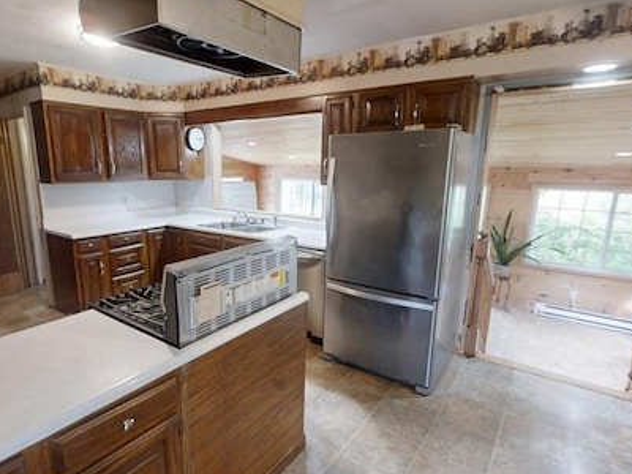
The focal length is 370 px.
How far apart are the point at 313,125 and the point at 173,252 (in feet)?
6.82

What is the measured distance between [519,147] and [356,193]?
3.15m

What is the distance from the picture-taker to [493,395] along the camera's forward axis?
259 cm

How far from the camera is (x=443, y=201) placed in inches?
89.9

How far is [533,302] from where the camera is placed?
5.75m

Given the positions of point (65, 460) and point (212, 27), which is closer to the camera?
point (65, 460)

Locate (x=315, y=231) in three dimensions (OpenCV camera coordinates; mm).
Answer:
(-39, -47, 3513)

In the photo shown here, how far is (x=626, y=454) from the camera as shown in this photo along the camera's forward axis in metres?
2.16

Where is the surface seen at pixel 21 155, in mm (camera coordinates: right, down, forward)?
(-3196, -880, 3620)

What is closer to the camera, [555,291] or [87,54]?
[87,54]

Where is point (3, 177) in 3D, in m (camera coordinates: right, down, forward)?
(-3.32, -0.63, 3.52)

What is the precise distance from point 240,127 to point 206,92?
2.65ft

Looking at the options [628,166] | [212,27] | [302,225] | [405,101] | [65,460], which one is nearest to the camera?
[65,460]

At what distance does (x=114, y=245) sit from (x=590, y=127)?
15.4ft

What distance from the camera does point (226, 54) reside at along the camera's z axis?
135 centimetres

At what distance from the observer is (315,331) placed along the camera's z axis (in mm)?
3099

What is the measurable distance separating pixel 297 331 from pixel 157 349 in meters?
0.74

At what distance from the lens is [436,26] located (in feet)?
8.17

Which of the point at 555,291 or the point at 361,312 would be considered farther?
the point at 555,291

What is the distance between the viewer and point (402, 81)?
278cm

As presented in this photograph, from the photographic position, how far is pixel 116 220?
3799 mm

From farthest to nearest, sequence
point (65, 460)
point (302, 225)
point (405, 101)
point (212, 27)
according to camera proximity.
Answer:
point (302, 225), point (405, 101), point (212, 27), point (65, 460)

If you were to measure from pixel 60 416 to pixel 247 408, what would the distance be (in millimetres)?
787
